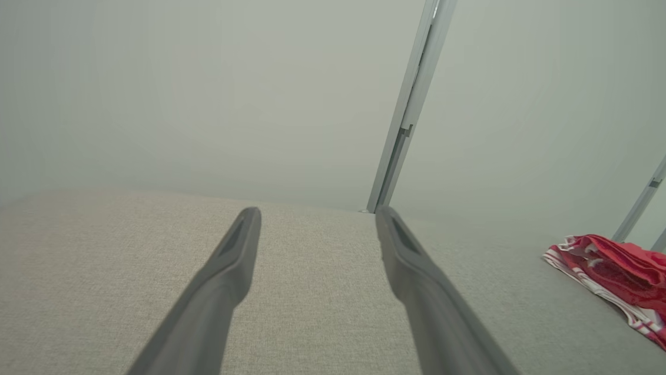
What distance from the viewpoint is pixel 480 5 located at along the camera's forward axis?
27.50 inches

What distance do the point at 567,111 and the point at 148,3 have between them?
3.594ft

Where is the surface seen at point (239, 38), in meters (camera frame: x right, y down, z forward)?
(-0.200, -0.319, 0.615)

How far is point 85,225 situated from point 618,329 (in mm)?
661

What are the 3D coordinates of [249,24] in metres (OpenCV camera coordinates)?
(-0.177, -0.344, 0.608)

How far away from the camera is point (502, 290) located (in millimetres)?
371

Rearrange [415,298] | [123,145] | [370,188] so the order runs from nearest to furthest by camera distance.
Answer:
[415,298] < [123,145] < [370,188]

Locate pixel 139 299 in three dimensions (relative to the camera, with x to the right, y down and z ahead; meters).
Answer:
(-0.171, 0.099, 0.244)

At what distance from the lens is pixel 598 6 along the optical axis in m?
0.740

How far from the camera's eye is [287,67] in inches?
26.01

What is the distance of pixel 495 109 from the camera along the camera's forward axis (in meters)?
0.814

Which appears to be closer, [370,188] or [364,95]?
[364,95]

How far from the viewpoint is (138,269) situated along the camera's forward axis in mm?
275

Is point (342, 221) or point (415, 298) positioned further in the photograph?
point (342, 221)

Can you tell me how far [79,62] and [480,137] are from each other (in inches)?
38.70

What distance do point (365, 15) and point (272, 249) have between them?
57.0 cm

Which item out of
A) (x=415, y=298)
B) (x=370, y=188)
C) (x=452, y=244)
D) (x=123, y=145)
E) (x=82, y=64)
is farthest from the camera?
(x=370, y=188)

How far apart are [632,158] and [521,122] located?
0.494 metres

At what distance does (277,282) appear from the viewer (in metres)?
0.297

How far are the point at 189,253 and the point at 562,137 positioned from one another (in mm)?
1051

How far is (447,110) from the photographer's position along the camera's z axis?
0.794 m

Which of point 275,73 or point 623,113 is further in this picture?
point 623,113

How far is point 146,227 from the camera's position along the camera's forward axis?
1.124 feet
